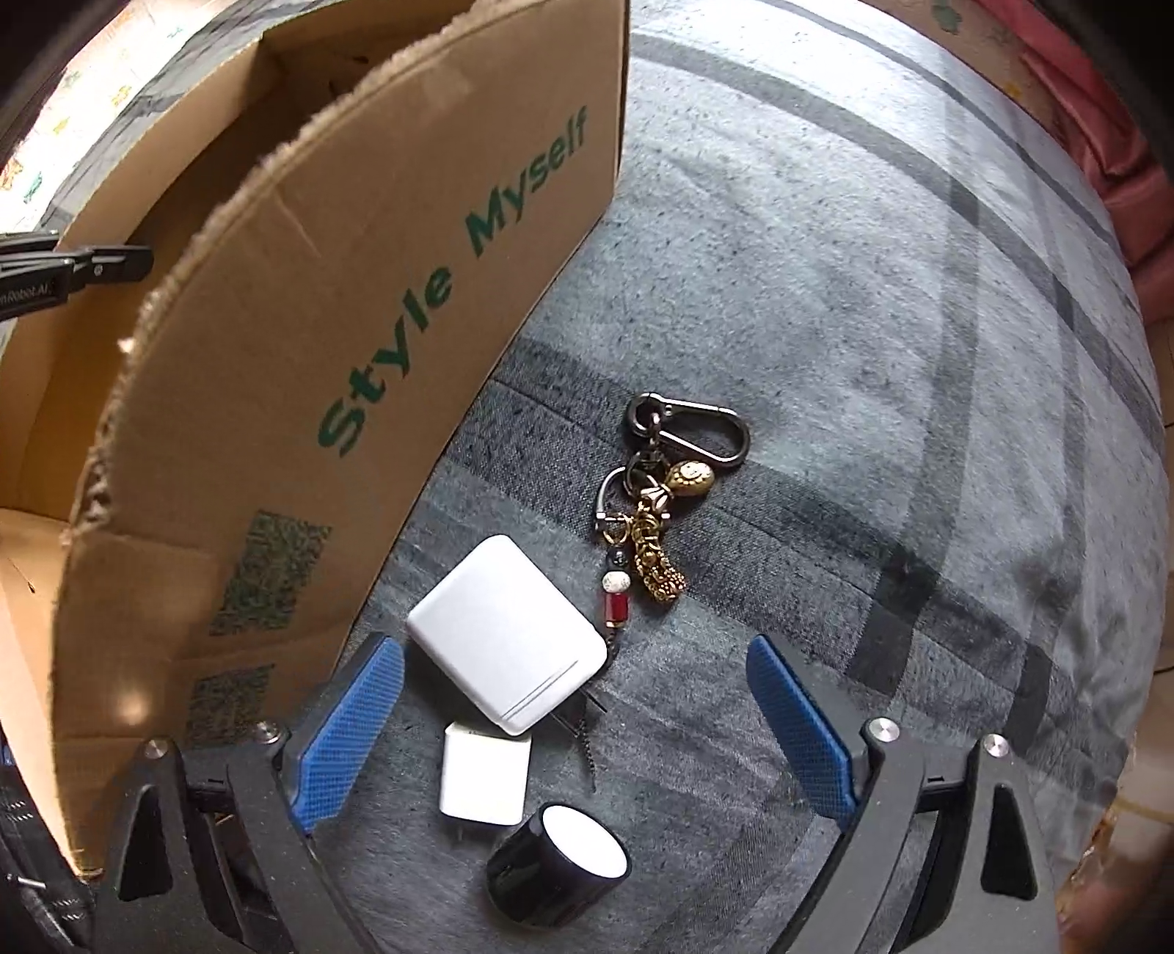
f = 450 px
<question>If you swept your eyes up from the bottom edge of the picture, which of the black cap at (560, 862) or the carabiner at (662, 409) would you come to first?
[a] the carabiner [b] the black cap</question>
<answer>[b]</answer>
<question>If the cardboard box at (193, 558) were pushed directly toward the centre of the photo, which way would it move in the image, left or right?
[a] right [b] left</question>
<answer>[a]</answer>
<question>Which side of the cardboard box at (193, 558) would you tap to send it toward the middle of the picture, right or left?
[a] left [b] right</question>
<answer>[a]</answer>
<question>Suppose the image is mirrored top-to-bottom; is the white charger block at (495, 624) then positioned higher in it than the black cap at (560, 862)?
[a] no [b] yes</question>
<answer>[a]</answer>
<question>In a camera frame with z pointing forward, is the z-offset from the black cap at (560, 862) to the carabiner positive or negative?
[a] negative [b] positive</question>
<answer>[b]</answer>
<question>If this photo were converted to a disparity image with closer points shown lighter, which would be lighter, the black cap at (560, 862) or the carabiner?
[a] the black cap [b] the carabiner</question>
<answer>[a]</answer>
